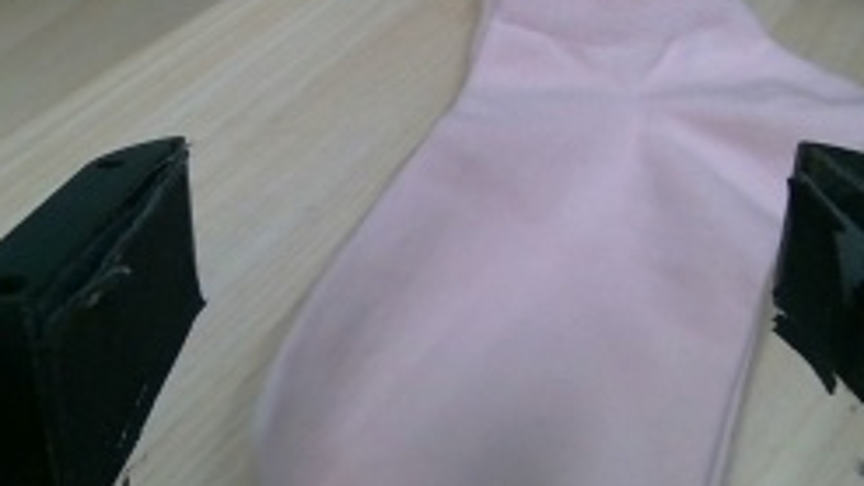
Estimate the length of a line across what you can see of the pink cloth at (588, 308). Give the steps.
Real size: about 8.5 cm
Edges: (370, 215), (740, 373)
Size in pixels = sqrt((740 - 370)^2 + (373 - 215)^2) = 402 px
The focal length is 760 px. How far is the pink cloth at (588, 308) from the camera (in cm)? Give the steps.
Distance from the camera = focal length * real size / size in pixels = 760 * 8.5 / 402 = 16.1 cm
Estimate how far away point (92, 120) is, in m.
0.180
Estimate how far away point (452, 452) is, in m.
0.143
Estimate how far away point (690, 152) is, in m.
0.188
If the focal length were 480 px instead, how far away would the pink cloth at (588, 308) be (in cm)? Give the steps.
Distance from the camera = focal length * real size / size in pixels = 480 * 8.5 / 402 = 10.1 cm
